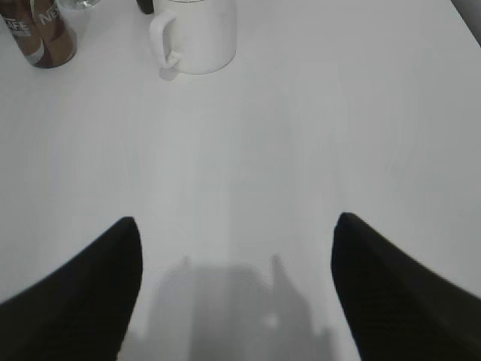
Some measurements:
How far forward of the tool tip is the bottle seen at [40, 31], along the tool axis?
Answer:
Around 32.0 cm
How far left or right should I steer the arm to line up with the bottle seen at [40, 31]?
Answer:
Left 20.1 cm
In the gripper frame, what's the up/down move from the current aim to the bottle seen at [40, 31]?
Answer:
Up 4.1 cm
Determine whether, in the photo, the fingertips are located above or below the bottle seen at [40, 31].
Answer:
Below
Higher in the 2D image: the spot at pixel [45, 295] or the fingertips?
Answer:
The fingertips
